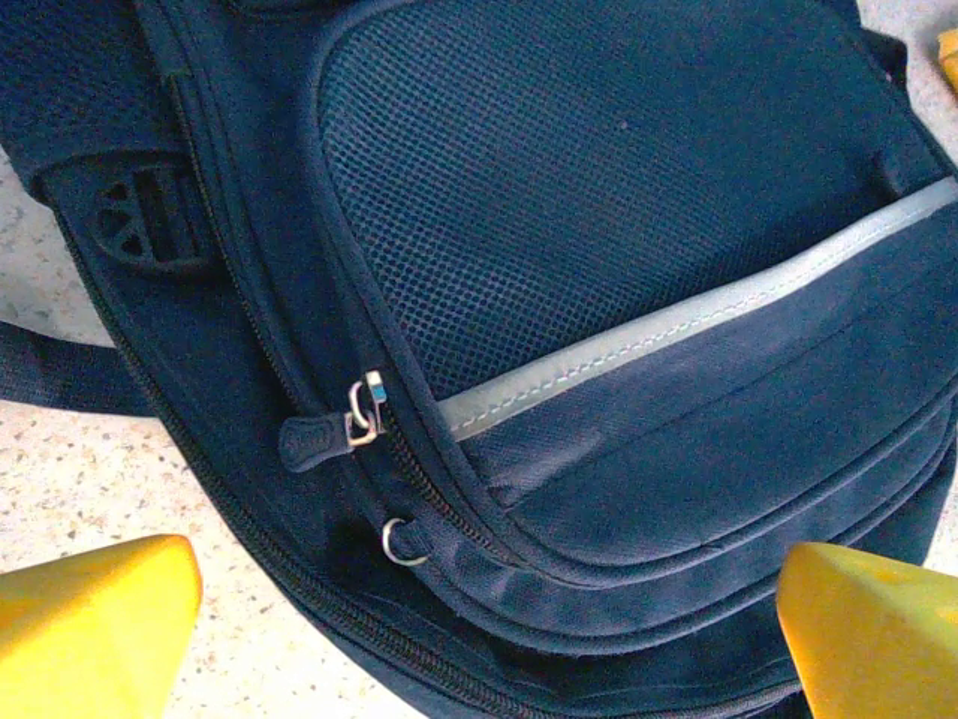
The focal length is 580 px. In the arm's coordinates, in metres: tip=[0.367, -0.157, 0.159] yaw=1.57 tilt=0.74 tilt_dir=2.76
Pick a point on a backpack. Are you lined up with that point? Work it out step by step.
Backpack: at (527, 313)
Where the gripper would land, going straight down: (418, 540)
Gap right in the image ≈ 0.021 m
Gap up in the image ≈ 0.054 m
Image right, in the arm's axes = (cos(yaw), sin(yaw)) = (cos(1.57), sin(1.57)) = (0.001, 1.000)
Image up, in the arm's axes = (-sin(yaw), cos(yaw)) = (-1.000, 0.001)
Move = gap right × image right + gap up × image up = 0.021 × (0.001, 1.000) + 0.054 × (-1.000, 0.001) = (-0.054, 0.021) m
Goal = tip + move = (0.367, -0.157) + (-0.054, 0.021) = (0.313, -0.136) m
Length of the move = √((-0.054)² + 0.021²) = 0.058 m
Lined up (within 0.02 m)? 0.058 ≥ 0.02, so no
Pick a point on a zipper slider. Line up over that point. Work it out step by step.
Zipper slider: at (310, 441)
Where the gripper would land, going straight down: (418, 540)
Gap right in the image ≈ -0.027 m
Gap up in the image ≈ 0.023 m
Image right, in the arm's axes = (cos(yaw), sin(yaw)) = (cos(1.57), sin(1.57)) = (0.001, 1.000)
Image up, in the arm's axes = (-sin(yaw), cos(yaw)) = (-1.000, 0.001)
Move = gap right × image right + gap up × image up = -0.027 × (0.001, 1.000) + 0.023 × (-1.000, 0.001) = (-0.023, -0.027) m
Goal = tip + move = (0.367, -0.157) + (-0.023, -0.027) = (0.344, -0.184) m
Length of the move = √((-0.023)² + (-0.027)²) = 0.035 m
Lined up before the move (within 0.02 m)? 0.035 ≥ 0.02, so no
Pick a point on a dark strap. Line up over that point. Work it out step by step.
Dark strap: at (51, 373)
Where the gripper would land, going straight down: (418, 540)
Gap right in the image ≈ -0.114 m
Gap up in the image ≈ 0.049 m
Image right, in the arm's axes = (cos(yaw), sin(yaw)) = (cos(1.57), sin(1.57)) = (0.001, 1.000)
Image up, in the arm's axes = (-sin(yaw), cos(yaw)) = (-1.000, 0.001)
Move = gap right × image right + gap up × image up = -0.114 × (0.001, 1.000) + 0.049 × (-1.000, 0.001) = (-0.049, -0.114) m
Goal = tip + move = (0.367, -0.157) + (-0.049, -0.114) = (0.318, -0.271) m
Length of the move = √((-0.049)² + (-0.114)²) = 0.124 m
Lined up before the move (within 0.02 m)? 0.124 ≥ 0.02, so no
